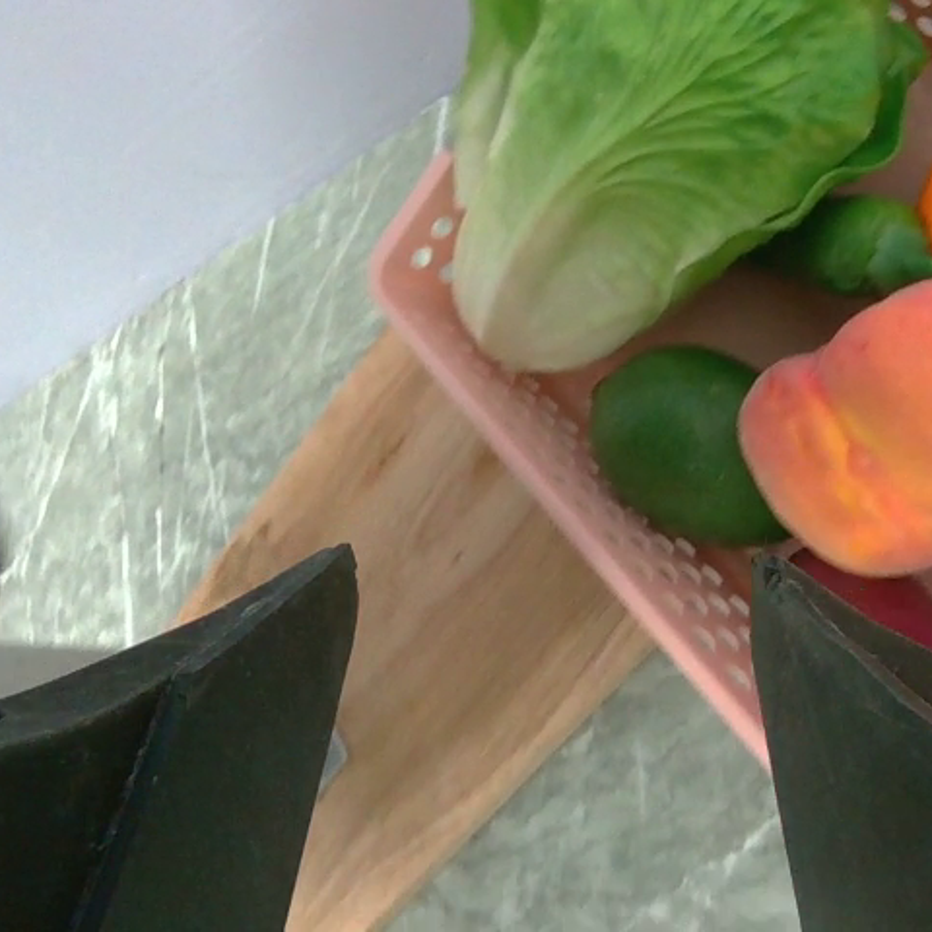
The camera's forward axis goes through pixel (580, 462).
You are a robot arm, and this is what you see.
Query: Find the displacement vector from the gripper fingertips to the leafy green lettuce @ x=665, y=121, in inches, with components along the camera axes, x right, y down, z forward.
Result: [1.2, -4.7, 3.9]
